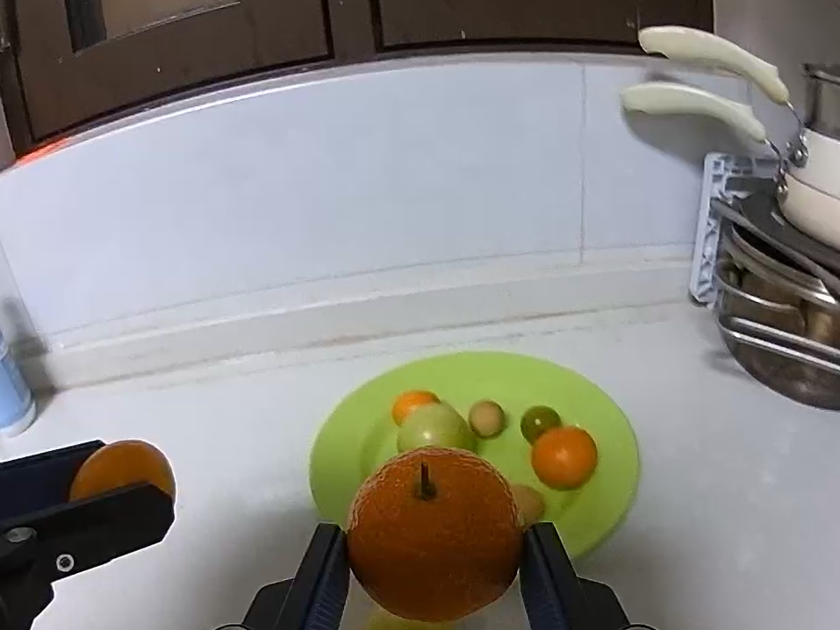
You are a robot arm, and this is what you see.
- Would the larger orange @ (x=434, y=522) be too wide for fingers opened to 20 mm? True or false?
= true
- Would you say the larger orange @ (x=434, y=522) is farther from the viewer than the lime-green plate @ (x=355, y=439), or closer to the viewer?
= closer
- Depth check: is the green tomato @ (x=434, y=423) closer to or farther from the camera than the larger orange @ (x=434, y=522) is? Answer closer or farther.
= farther
